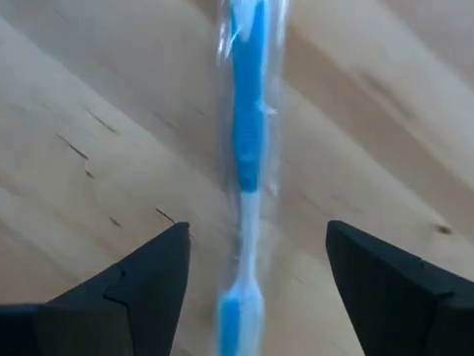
tool tip to the wrapped blue toothbrush at pixel column 247, row 138	0.03 m.
